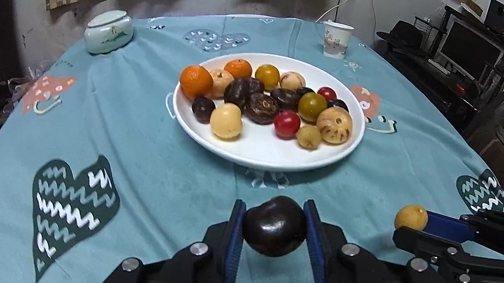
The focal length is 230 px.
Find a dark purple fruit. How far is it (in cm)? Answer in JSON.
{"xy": [274, 228], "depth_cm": 10.1}
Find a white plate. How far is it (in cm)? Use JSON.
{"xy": [274, 155], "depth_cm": 25.9}
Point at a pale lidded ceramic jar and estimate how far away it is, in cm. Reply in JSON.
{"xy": [109, 32], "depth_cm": 38.4}
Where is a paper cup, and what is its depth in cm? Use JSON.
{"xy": [337, 40], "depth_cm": 47.8}
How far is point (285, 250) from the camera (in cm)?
10.3
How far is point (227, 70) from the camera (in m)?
0.331
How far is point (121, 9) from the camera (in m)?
0.838
